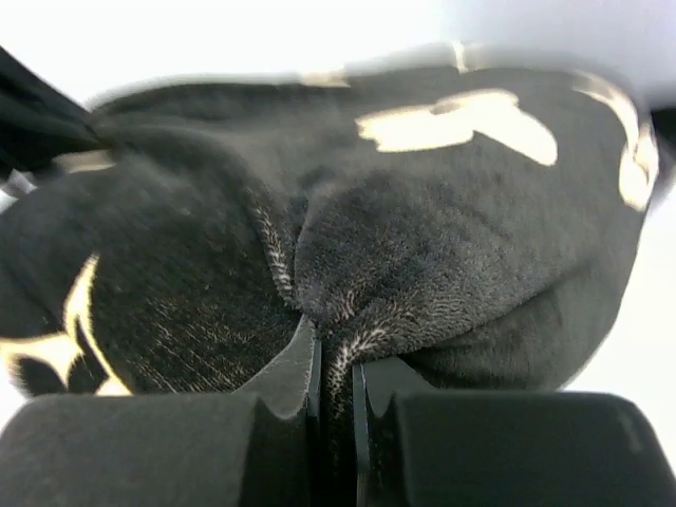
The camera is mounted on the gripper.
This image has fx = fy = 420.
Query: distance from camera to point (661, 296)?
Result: 45.6 cm.
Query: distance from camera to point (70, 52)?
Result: 60.8 cm.
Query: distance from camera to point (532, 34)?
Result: 54.3 cm.
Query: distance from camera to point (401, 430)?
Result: 3.4 cm.
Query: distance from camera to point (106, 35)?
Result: 62.1 cm.
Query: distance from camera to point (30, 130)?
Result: 29.1 cm.
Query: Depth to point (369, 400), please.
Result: 7.3 cm.
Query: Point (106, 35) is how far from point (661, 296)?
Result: 82.3 cm.
